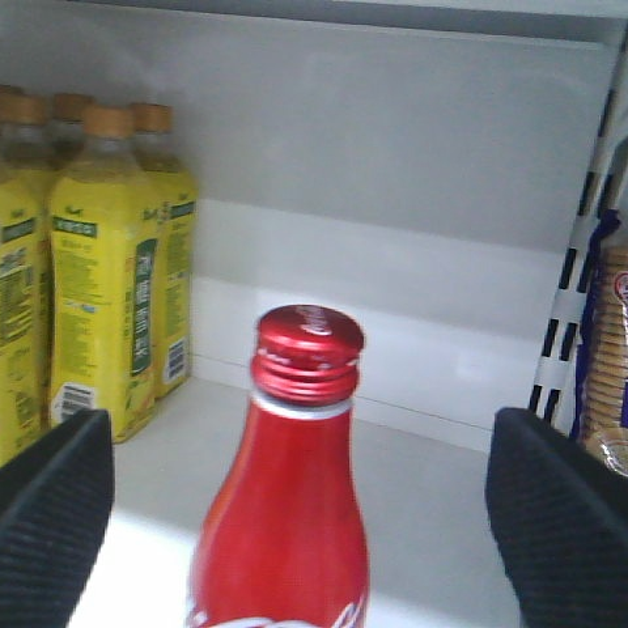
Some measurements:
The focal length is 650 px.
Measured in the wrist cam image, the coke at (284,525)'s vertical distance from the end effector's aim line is five centimetres down.
